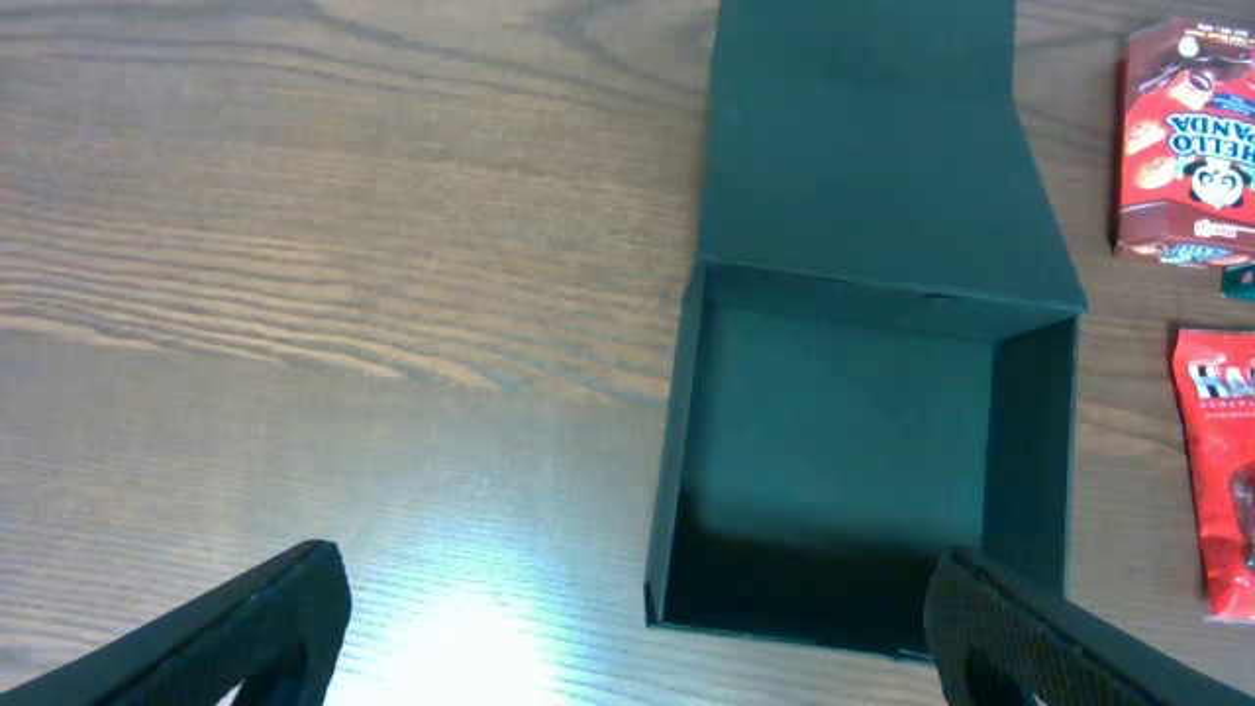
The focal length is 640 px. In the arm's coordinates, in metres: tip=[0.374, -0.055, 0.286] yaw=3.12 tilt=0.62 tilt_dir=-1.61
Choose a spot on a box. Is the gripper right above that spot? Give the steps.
Box: pixel (869, 442)
Where the gripper would land: (622, 489)
Gap right in the image ≈ 0.150 m
Gap up in the image ≈ 0.029 m
Image right, in the arm's axes = (cos(yaw), sin(yaw)) = (cos(3.12), sin(3.12)) = (-1.000, 0.022)
Image up, in the arm's axes = (-sin(yaw), cos(yaw)) = (-0.022, -1.000)
Move = gap right * image right + gap up * image up = 0.150 * (-1.000, 0.022) + 0.029 * (-0.022, -1.000) = (-0.151, -0.026) m
Target = tip + move = (0.374, -0.055) + (-0.151, -0.026) = (0.223, -0.081) m
Distance to move = sqrt((-0.151)^2 + (-0.026)^2) = 0.153 m
Lined up (within 0.02 m)? 0.153 >= 0.02, so no
